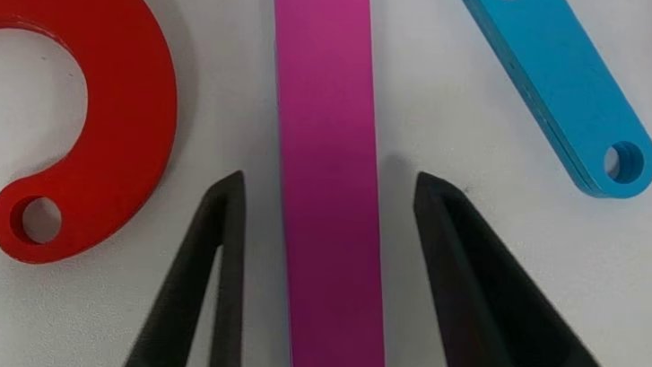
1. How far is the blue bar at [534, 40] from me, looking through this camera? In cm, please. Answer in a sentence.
As far as I can tell, the blue bar at [534, 40] is 13.5 centimetres from the camera.
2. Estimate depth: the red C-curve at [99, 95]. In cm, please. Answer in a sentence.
The red C-curve at [99, 95] is at a depth of 11.7 centimetres.
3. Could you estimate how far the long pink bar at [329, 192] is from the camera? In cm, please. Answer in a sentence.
The long pink bar at [329, 192] sits 12.1 centimetres from the camera.
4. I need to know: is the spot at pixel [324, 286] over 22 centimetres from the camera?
No
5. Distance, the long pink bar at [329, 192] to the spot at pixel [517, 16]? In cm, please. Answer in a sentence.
The segment joining the long pink bar at [329, 192] and the spot at pixel [517, 16] has a length of 5.9 centimetres.
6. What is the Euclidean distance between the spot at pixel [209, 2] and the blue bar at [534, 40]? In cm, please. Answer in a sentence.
Taking depth into account, the spot at pixel [209, 2] and the blue bar at [534, 40] are 7.3 centimetres apart.
